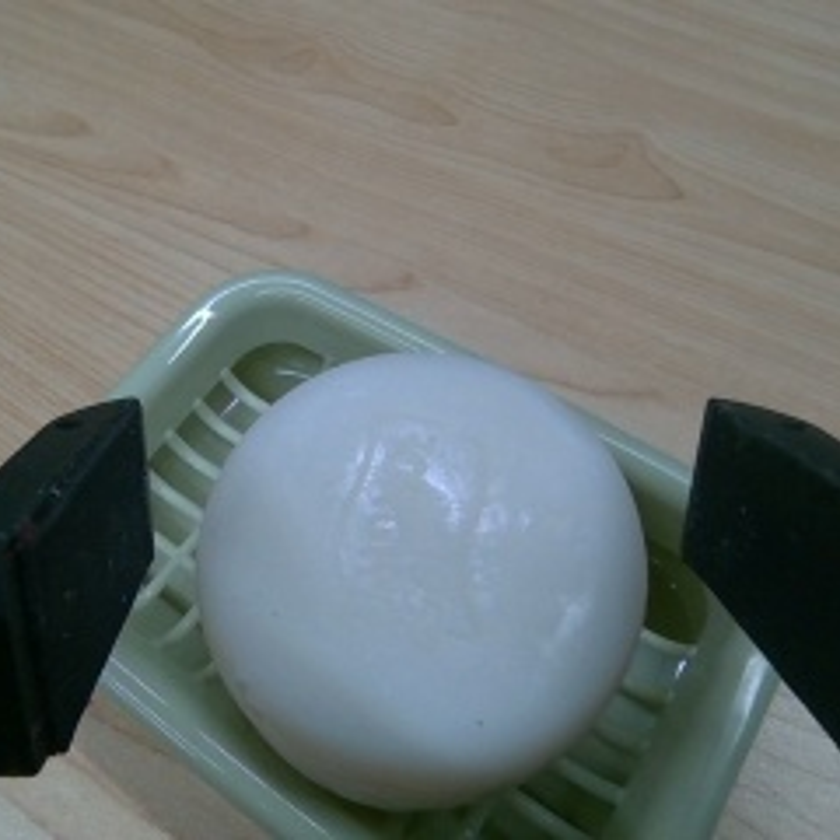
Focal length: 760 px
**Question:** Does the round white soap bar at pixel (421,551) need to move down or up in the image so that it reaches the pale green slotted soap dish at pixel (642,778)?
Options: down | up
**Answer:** down

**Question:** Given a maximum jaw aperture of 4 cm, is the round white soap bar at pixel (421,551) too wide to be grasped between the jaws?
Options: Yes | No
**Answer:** Yes

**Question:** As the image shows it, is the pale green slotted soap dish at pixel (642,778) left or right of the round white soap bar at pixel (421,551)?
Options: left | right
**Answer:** right

